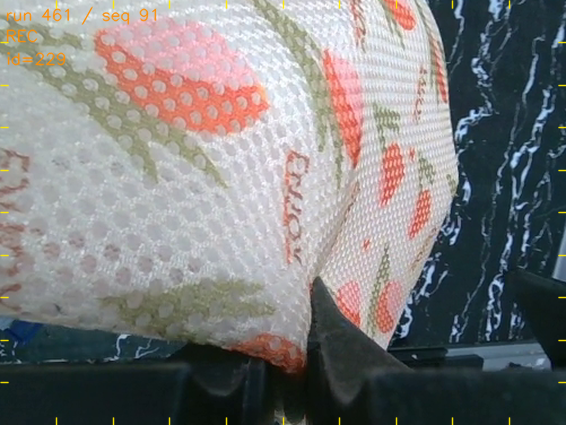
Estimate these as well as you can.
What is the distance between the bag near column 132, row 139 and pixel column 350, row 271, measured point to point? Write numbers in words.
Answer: ten centimetres
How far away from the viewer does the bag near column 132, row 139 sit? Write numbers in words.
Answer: eight centimetres
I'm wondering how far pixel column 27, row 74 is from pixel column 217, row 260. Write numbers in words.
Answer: four centimetres
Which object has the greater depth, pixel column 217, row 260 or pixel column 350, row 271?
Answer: pixel column 350, row 271
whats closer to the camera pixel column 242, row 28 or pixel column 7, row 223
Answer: pixel column 7, row 223
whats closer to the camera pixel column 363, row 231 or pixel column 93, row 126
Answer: pixel column 93, row 126
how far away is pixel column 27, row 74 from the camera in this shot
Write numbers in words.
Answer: seven centimetres
